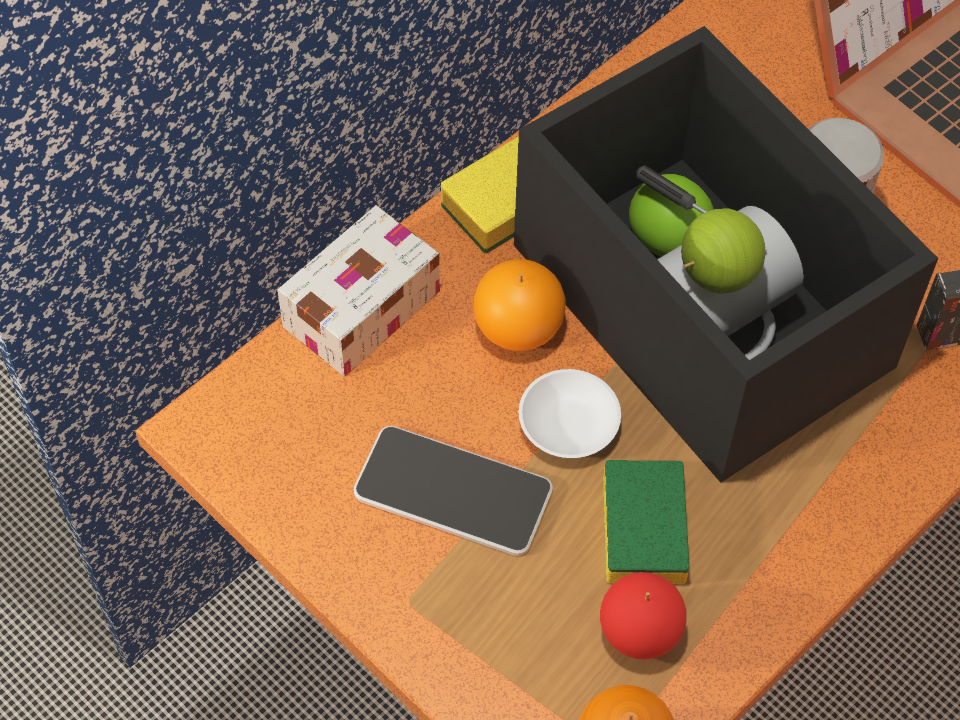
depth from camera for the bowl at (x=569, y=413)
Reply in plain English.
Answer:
The z-distance from the camera to the bowl at (x=569, y=413) is 1.63 m.
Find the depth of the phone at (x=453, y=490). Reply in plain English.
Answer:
The phone at (x=453, y=490) sits 1.58 m from the camera.
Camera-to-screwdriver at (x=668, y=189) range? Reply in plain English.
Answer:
Relative to the camera, the screwdriver at (x=668, y=189) sits at a depth of 1.63 m.
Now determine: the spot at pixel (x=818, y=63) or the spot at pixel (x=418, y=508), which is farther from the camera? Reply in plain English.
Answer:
Of the spot at pixel (x=818, y=63) and the spot at pixel (x=418, y=508), the one farther from the camera is the spot at pixel (x=818, y=63).
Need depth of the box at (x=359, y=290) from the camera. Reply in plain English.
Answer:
Seen from the camera, the box at (x=359, y=290) lies at a depth of 1.62 m.
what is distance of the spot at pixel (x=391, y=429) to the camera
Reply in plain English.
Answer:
The camera is separated from the spot at pixel (x=391, y=429) by 1.61 m.
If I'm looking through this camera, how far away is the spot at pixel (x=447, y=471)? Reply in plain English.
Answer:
The camera is separated from the spot at pixel (x=447, y=471) by 1.59 m.
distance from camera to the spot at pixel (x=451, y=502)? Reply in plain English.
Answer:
The distance from the camera to the spot at pixel (x=451, y=502) is 1.58 m.
